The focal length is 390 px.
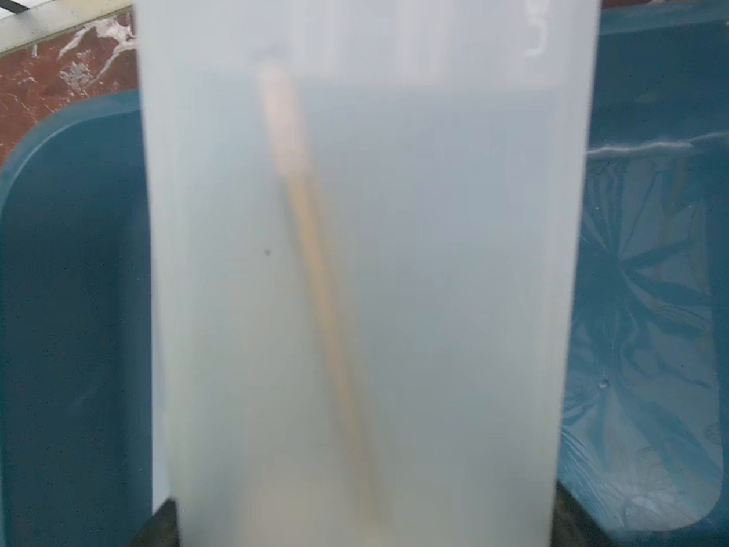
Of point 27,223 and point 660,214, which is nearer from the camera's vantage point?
point 27,223

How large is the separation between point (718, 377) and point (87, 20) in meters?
0.377

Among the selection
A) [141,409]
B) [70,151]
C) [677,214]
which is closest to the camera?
[70,151]

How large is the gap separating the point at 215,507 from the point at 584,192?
185 millimetres

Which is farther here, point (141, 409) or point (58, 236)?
point (141, 409)

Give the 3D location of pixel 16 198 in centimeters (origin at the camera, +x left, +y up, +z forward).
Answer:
(13.3, 2.7, 14.9)

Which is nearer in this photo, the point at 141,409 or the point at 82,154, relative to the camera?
the point at 82,154

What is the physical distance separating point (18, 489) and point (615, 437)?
0.818 ft

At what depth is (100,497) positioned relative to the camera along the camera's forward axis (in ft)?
0.604

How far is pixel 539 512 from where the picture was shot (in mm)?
72

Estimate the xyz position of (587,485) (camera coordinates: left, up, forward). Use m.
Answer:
(-0.103, -0.091, 0.186)

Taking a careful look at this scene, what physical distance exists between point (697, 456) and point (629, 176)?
121 millimetres

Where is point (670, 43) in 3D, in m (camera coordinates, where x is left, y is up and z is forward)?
(-0.100, 0.070, 0.122)

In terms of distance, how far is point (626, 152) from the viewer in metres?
0.177

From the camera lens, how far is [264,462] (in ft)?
0.243

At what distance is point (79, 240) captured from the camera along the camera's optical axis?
0.170 metres

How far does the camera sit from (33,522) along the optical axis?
0.526 ft

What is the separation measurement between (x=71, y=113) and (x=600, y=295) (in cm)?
23.3

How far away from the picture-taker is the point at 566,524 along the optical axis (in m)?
0.067

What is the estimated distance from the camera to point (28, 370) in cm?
15.8

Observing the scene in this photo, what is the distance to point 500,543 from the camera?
0.072 metres

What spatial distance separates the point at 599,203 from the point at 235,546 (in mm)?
187

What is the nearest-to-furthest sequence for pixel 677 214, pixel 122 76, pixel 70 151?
pixel 70 151 → pixel 677 214 → pixel 122 76
